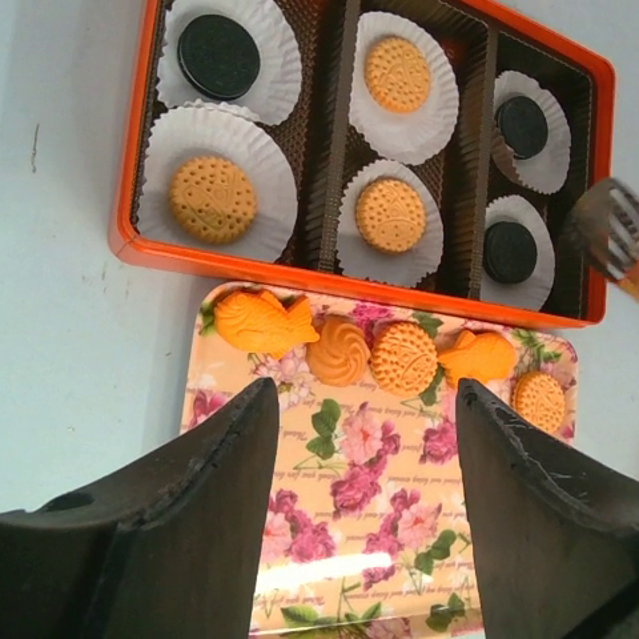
Suppose a hand passes sideways just in front of the lens, blocking the white paper cup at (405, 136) earlier than the round golden cookie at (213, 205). From which side, right or left, did it enter?
1) right 2) left
1
If a finger tracing straight across the picture must touch the white paper cup before the round golden cookie, does it start from the right or left?
1) right 2) left
1
